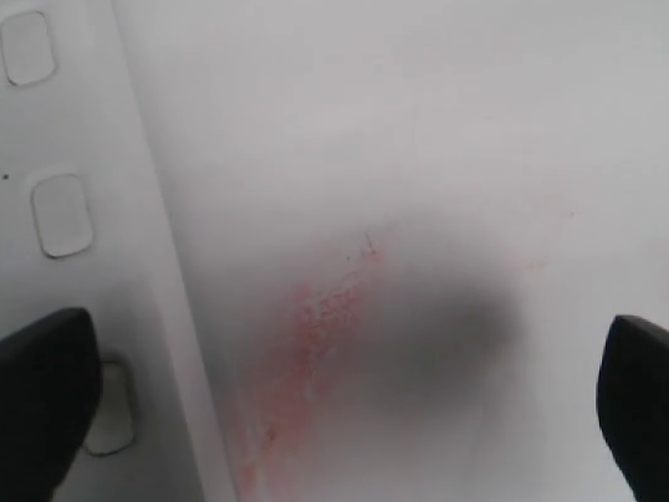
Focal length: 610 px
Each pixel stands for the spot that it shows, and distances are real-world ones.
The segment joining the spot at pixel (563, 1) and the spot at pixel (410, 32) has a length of 4.1 centimeters.
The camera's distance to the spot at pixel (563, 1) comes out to 15.8 centimeters.
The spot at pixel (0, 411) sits 9.3 centimeters from the camera.
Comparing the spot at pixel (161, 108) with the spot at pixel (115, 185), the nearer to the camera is the spot at pixel (115, 185).
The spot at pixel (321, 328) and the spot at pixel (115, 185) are 5.8 centimeters apart.
